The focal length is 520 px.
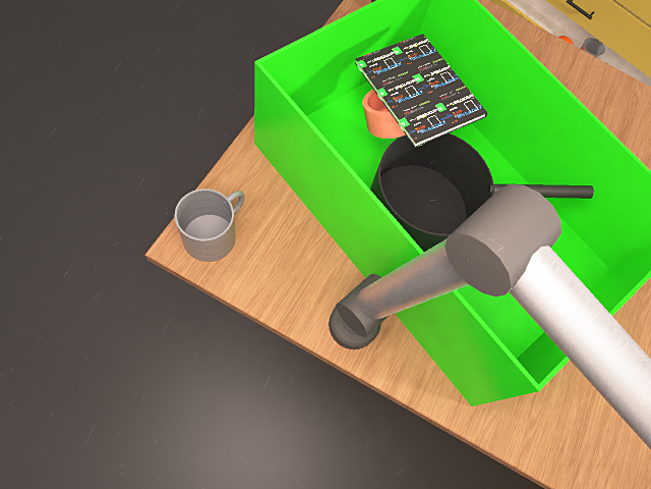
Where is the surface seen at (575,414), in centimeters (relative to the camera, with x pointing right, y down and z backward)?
(42.1, 28.6, -85.6)

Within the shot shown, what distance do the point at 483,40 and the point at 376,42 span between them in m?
0.191

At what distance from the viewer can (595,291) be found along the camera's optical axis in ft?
2.876

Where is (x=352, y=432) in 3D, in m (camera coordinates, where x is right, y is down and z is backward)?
(0.085, 0.588, -1.621)

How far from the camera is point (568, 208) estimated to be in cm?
96.6

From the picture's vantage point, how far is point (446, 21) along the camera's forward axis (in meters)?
0.956

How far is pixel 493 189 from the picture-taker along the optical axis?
0.862 metres

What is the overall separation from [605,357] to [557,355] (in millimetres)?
333

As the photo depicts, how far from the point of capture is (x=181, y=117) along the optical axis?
1965 millimetres

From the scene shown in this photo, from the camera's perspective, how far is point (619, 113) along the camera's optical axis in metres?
1.120

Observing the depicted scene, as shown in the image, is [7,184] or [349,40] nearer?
[349,40]

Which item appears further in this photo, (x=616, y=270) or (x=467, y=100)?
(x=616, y=270)

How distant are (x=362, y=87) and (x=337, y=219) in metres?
0.345

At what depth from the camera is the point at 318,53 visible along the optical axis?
853 mm

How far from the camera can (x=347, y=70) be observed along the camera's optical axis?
3.165 ft

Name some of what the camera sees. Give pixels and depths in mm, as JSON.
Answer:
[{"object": "mug", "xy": [208, 222], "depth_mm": 898}, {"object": "book", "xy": [420, 90], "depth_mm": 847}, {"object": "pot", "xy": [441, 186], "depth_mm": 981}]

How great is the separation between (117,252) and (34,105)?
0.653 m
